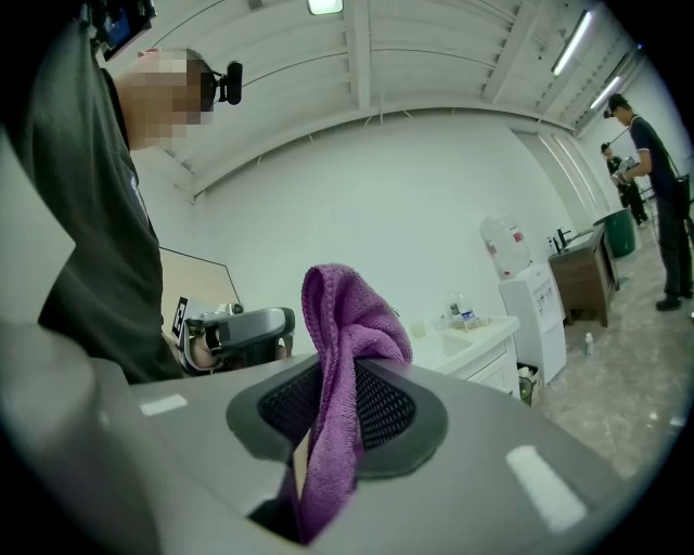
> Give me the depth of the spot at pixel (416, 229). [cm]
114.1
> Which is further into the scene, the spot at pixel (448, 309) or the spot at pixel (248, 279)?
spot at pixel (248, 279)
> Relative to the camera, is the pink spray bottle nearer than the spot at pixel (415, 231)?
Not in this picture
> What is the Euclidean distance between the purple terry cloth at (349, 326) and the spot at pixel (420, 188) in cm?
146.4
